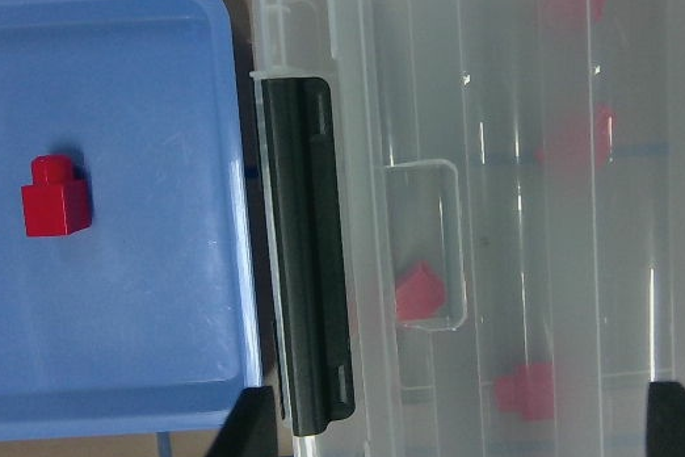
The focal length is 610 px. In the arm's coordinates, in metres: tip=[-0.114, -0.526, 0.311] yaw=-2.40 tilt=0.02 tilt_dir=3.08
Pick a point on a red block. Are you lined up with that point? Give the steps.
Red block: pixel (55, 202)
Going straight down, the gripper lands at: (420, 204)
Offset right in the image ≈ -0.261 m
Offset up in the image ≈ 0.010 m
Image right, in the arm's axes = (cos(yaw), sin(yaw)) = (cos(-2.40), sin(-2.40)) = (-0.737, -0.675)
Image up, in the arm's axes = (-sin(yaw), cos(yaw)) = (0.675, -0.737)
Move = offset right × image right + offset up × image up = -0.261 × (-0.737, -0.675) + 0.010 × (0.675, -0.737) = (0.199, 0.169) m
New position = tip + move = (-0.114, -0.526) + (0.199, 0.169) = (0.085, -0.357) m
Distance to move = √(0.199² + 0.169²) = 0.261 m
Lined up (within 0.02 m)? 0.261 ≥ 0.02, so no
